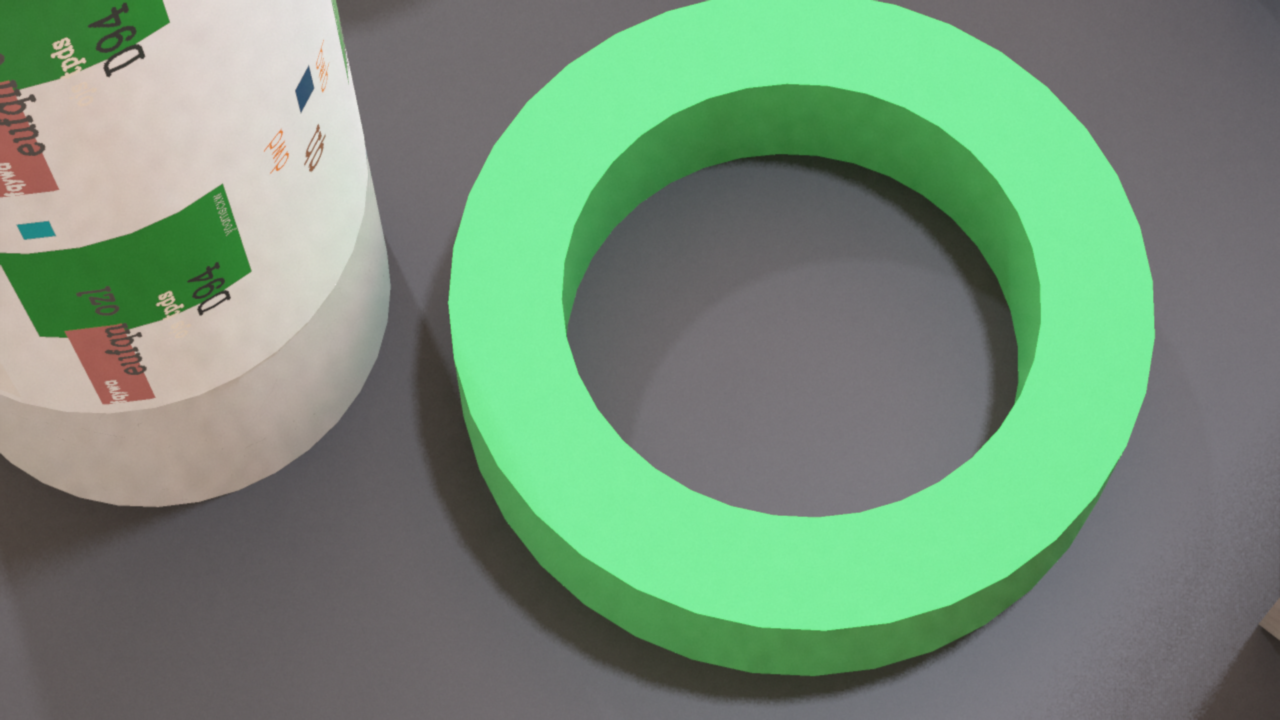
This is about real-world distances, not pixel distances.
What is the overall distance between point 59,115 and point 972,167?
168 mm

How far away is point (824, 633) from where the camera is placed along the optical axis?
1.179 ft

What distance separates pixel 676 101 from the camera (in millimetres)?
394

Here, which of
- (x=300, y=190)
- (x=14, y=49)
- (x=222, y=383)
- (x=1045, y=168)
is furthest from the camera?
(x=1045, y=168)

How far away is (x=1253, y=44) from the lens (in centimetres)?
42.7

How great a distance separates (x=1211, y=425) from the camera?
39.8cm

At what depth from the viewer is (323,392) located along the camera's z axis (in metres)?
0.38

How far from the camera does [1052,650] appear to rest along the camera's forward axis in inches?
15.03

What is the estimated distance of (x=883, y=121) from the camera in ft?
1.31

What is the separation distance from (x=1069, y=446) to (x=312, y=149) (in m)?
0.13

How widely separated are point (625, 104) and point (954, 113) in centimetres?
5.4

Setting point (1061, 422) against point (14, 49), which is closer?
point (14, 49)

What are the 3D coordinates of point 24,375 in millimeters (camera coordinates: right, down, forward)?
(-88, 2, 344)

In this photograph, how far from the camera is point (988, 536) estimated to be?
1.194 ft

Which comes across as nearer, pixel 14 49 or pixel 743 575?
pixel 14 49

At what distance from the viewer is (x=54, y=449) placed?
1.220 ft

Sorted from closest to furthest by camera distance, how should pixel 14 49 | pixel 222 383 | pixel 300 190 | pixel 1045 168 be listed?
pixel 14 49
pixel 300 190
pixel 222 383
pixel 1045 168

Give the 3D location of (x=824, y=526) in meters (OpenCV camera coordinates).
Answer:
(0.028, 0.025, 0.365)

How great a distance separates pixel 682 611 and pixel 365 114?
0.375 feet

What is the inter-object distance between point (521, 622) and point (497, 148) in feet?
0.25

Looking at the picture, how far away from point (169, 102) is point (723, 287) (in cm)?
14.1

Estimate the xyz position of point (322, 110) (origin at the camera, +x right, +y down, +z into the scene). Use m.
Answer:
(-0.043, -0.034, 0.327)

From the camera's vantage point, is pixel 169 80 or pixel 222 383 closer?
pixel 169 80
